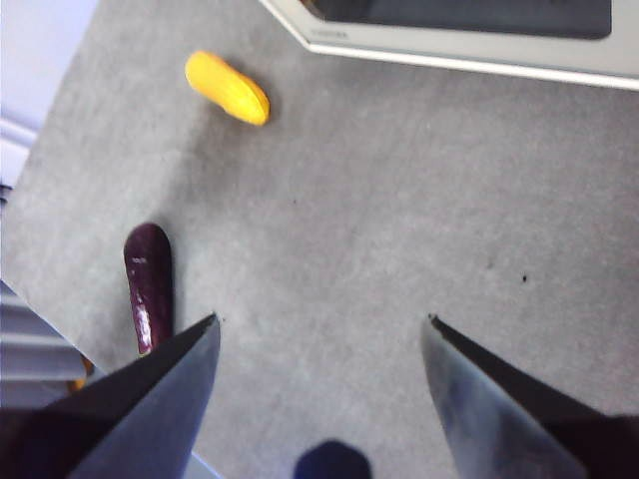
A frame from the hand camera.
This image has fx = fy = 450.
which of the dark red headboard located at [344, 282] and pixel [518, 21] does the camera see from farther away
no dark red headboard visible

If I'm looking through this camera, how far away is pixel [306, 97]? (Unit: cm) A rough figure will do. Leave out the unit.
45

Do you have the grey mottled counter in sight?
yes

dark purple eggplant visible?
yes

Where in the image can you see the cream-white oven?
[448, 45]

